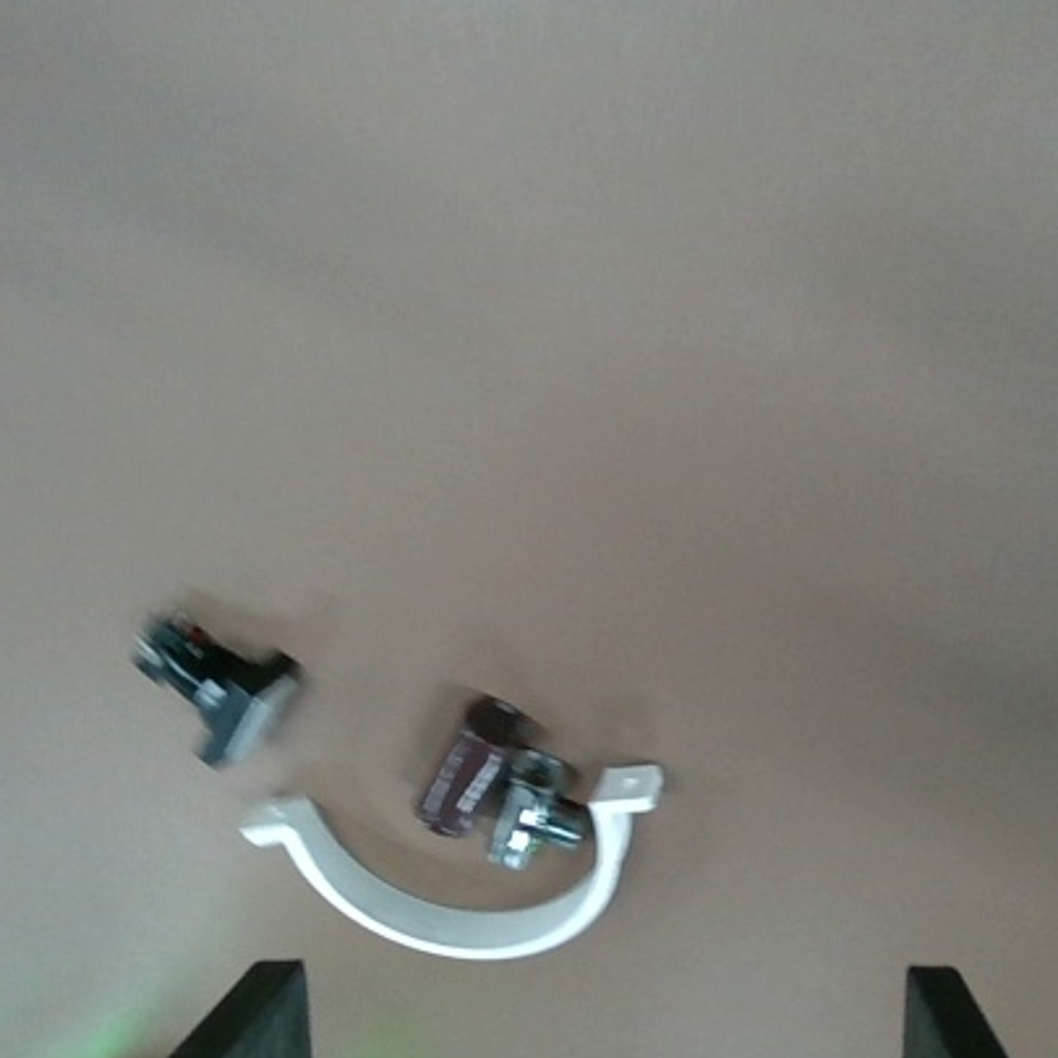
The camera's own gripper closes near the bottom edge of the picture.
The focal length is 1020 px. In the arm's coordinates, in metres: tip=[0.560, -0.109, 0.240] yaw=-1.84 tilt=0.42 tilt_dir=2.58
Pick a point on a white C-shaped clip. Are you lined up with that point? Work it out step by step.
White C-shaped clip: pixel (628, 790)
Going straight down, the gripper lands at: (722, 496)
Gap right in the picture ≈ -0.040 m
Gap up in the picture ≈ -0.131 m
Picture right, in the arm's axes = (cos(yaw), sin(yaw)) = (cos(-1.84), sin(-1.84)) = (-0.266, -0.964)
Picture up, in the arm's axes = (-sin(yaw), cos(yaw)) = (0.964, -0.266)
Move = gap right × picture right + gap up × picture up = -0.040 × (-0.266, -0.964) + (-0.131) × (0.964, -0.266) = (-0.116, 0.073) m
Target = tip + move = (0.560, -0.109) + (-0.116, 0.073) = (0.444, -0.036) m
Distance to move = √((-0.116)² + 0.073²) = 0.137 m
Lined up (within 0.02 m)? 0.137 ≥ 0.02, so no
